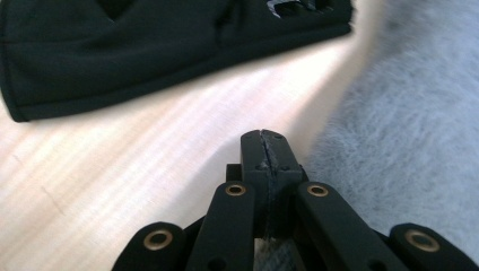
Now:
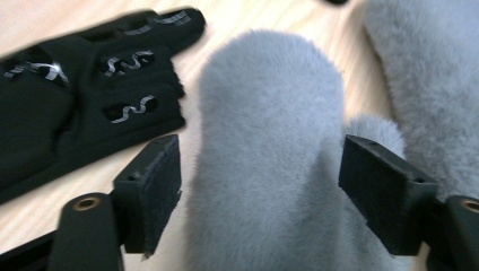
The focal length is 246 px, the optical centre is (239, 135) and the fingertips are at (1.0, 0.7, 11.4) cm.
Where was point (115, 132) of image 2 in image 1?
[281, 29]
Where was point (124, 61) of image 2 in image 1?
out of view
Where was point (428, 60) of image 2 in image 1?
out of view
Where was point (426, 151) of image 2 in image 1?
out of view
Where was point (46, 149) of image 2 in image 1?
[210, 39]
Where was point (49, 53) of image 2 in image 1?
out of view
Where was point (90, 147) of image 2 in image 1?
[254, 41]
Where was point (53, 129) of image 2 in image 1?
[215, 18]
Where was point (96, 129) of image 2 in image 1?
[261, 22]
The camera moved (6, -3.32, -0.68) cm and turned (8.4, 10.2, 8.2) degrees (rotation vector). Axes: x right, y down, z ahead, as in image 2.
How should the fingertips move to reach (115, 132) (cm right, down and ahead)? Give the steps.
Same point in image 1: (281, 29)
Lens distortion: small
Corrected for the turn = (281, 29) rotated by (-8.4, -10.2, -8.2) degrees = (224, 69)
Disparity in x = 224 - 115 = 109 px
Pixels from centre = 224 - 239 = -15 px
Depth = (focal length * move right - pixels from centre * move ahead) / disparity = (246 * 6 - (-15) * (-0.68)) / 109 = (1476 - 10.2) / 109 = 1465.8 / 109 = 13.4 cm
Right of the camera = (x - centre x) * depth / focal length = (115 - 239) * 13.4 / 246 = -6.8 cm
Down from the camera = (y - centre y) * depth / focal length = (132 - 135) * 13.4 / 246 = -0.2 cm
From the fingertips = (right, down, depth) - fingertips = (-6.8, -0.2, 13.4) - (1.0, 0.7, 11.4) = (-7.8, -0.9, 2.0) cm
Would the fingertips close on that exact spot? no
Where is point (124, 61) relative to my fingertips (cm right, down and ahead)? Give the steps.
Same point in image 1: out of view, so can't triangulate
Depth ~ 15.1 cm
Right of the camera = (x - centre x) * depth / focal length = (124 - 239) * 15.1 / 246 = -7.1 cm
Down from the camera = (y - centre y) * depth / focal length = (61 - 135) * 15.1 / 246 = -4.5 cm
From the fingertips = (right, down, depth) - fingertips = (-7.1, -4.5, 15.1) - (1.0, 0.7, 11.4) = (-8.1, -5.2, 3.7) cm
Would the fingertips close on that exact spot? no
